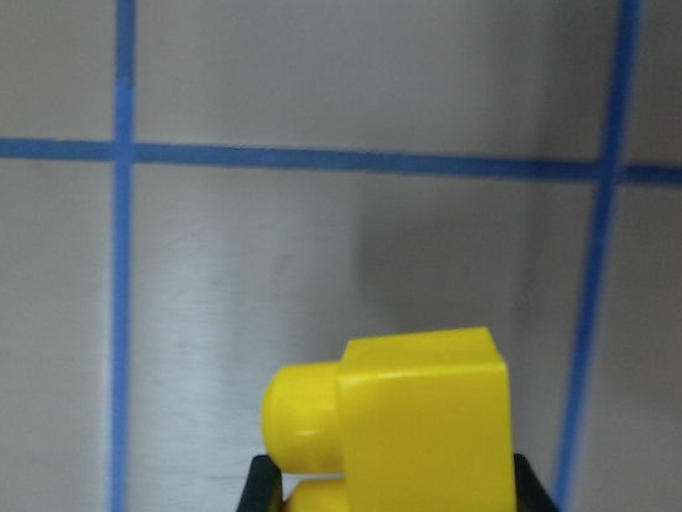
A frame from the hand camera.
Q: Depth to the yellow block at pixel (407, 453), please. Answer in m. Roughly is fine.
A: 0.12
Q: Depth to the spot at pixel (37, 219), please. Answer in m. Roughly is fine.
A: 0.29
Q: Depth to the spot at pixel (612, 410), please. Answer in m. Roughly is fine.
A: 0.29
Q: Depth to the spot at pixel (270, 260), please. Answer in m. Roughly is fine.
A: 0.29
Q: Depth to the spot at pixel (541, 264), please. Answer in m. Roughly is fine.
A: 0.28
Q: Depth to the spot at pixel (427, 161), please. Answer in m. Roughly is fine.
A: 0.28
